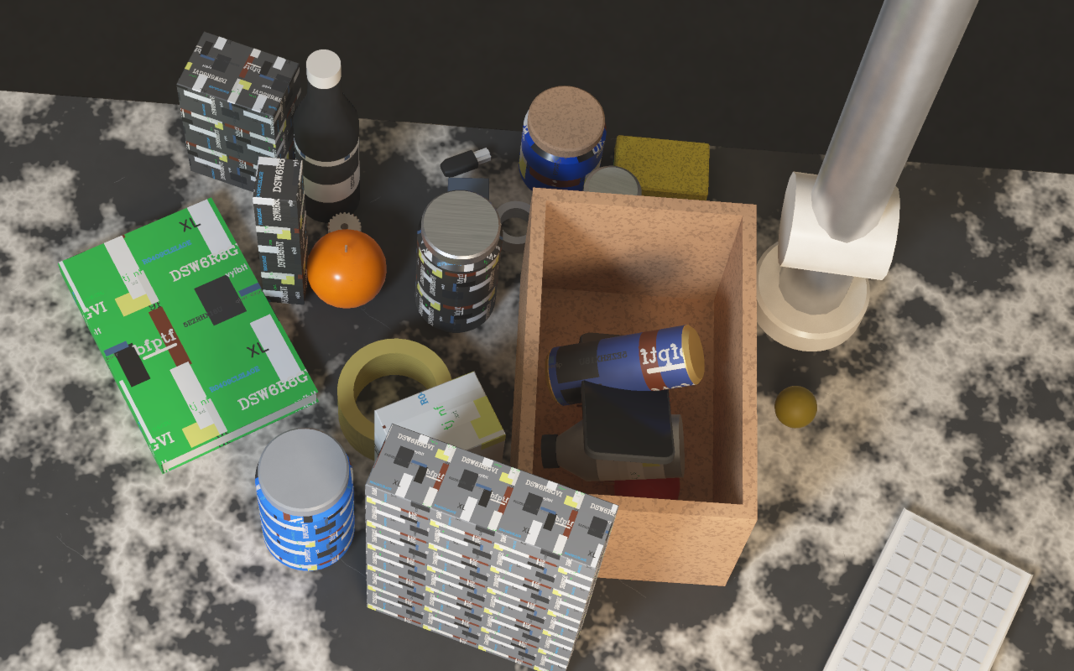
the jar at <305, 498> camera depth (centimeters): 164
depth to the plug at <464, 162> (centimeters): 195
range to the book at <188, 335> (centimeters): 183
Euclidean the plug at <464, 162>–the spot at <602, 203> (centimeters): 24
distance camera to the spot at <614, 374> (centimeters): 173
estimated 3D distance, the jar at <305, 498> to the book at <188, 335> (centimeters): 27
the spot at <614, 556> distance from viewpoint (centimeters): 173
